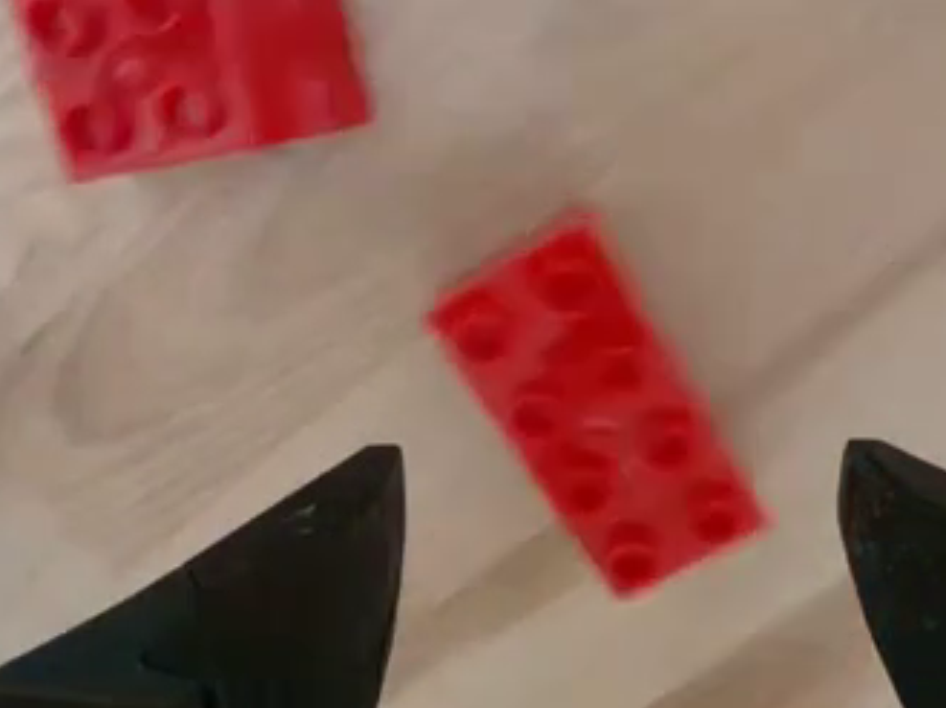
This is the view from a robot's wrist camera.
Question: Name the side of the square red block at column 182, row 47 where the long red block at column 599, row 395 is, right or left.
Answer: Right

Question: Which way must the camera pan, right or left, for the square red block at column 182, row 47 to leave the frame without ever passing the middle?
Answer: Right

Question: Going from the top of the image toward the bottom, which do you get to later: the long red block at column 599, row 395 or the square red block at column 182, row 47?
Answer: The long red block

